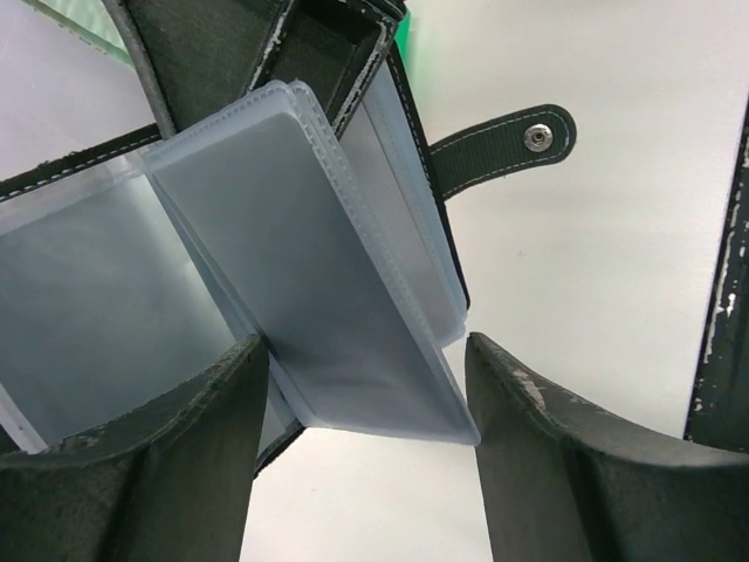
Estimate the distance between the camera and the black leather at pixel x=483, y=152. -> Approximately 0.180m.
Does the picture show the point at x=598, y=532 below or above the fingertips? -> The point at x=598, y=532 appears below the fingertips in the picture.
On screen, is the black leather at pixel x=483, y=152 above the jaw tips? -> Yes.
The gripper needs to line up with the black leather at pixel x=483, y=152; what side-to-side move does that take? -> From here, 0.042m to the right.
